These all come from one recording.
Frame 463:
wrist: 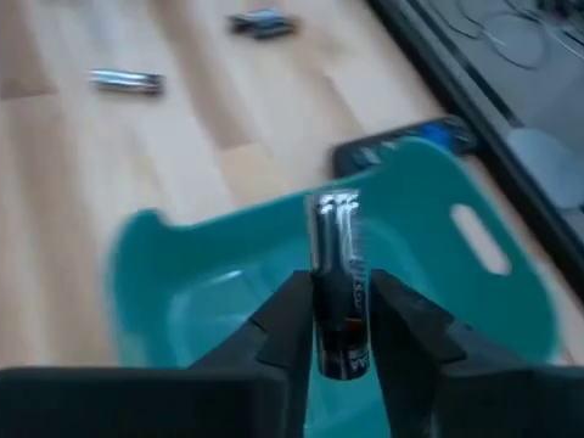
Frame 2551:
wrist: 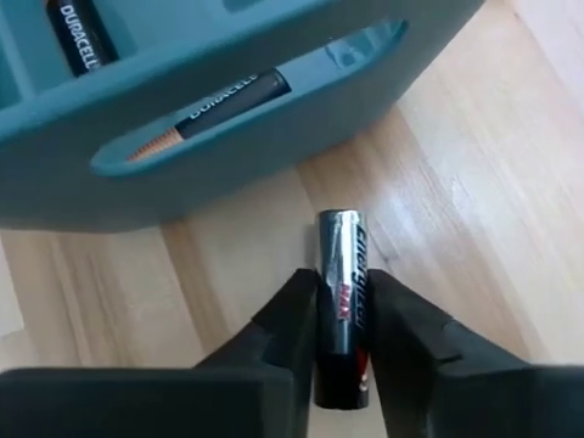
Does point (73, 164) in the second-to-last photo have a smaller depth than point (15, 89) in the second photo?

No

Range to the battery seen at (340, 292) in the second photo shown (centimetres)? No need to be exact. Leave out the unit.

9

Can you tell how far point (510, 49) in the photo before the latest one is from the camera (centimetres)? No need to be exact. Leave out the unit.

213

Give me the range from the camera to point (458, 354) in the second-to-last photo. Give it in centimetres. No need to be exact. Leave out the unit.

6

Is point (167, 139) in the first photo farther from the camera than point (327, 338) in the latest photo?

Yes

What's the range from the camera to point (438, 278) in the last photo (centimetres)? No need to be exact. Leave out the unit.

10

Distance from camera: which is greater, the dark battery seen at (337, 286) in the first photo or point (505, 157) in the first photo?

point (505, 157) in the first photo

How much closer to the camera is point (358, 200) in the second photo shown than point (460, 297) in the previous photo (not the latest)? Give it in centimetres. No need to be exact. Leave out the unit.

14

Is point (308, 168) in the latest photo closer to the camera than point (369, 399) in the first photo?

Yes

